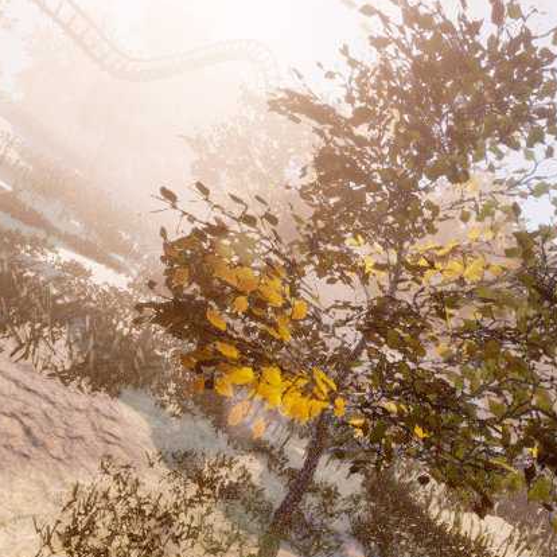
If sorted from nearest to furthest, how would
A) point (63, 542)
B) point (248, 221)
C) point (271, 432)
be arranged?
point (248, 221) → point (63, 542) → point (271, 432)

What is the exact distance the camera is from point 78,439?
272 inches

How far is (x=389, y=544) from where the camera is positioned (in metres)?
9.14

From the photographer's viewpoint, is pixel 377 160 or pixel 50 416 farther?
pixel 50 416

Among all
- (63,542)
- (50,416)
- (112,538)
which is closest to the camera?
(63,542)

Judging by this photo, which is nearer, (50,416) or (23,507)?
(23,507)

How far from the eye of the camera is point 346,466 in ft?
40.7

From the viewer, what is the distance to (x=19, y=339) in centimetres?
796

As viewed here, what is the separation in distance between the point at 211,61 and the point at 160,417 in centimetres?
3546

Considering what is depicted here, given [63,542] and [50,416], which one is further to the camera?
[50,416]

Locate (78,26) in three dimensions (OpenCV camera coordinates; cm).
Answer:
(-2755, -3421, 6064)

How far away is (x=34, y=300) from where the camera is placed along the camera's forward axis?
1019cm

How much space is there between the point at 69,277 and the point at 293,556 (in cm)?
1255

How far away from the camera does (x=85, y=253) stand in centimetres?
1985

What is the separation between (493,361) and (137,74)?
35025 mm

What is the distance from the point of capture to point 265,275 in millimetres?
4132

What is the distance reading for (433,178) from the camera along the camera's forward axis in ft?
15.6

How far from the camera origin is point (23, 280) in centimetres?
1095

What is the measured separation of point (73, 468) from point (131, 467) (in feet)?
3.03

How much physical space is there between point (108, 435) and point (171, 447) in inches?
57.0

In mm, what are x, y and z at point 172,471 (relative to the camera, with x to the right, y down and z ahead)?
(-2007, 3670, 7717)

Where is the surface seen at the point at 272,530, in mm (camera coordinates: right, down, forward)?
(-90, 3606, 5828)

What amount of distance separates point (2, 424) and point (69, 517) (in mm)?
1893
